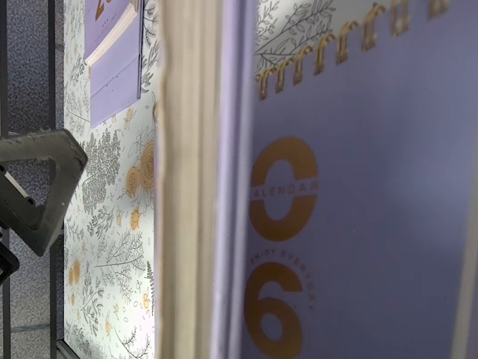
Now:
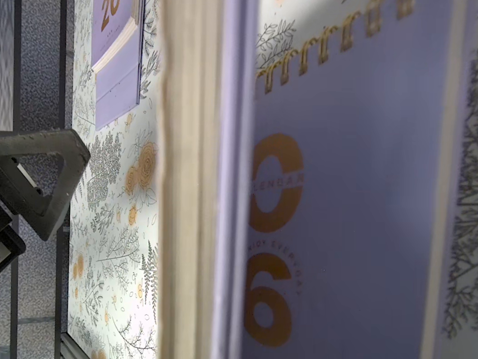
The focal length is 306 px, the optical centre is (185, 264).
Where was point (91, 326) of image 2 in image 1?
[91, 335]
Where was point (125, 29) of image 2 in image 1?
[123, 17]
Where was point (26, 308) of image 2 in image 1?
[19, 316]
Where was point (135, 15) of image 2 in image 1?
[134, 1]
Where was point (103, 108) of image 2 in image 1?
[99, 104]
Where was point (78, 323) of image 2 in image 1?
[76, 332]
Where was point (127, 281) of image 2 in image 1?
[130, 289]
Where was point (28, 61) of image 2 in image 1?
[15, 55]
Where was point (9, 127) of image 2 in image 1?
out of view
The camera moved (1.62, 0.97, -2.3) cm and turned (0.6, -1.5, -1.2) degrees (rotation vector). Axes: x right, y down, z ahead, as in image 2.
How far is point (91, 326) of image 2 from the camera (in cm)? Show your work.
In image 1: (91, 335)
Lens distortion: small, but non-square pixels can throw off triangulation
Estimated depth ≈ 47.3 cm
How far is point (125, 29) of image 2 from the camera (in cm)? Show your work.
In image 1: (123, 17)
Lens distortion: small, but non-square pixels can throw off triangulation
Estimated depth ≈ 33.6 cm
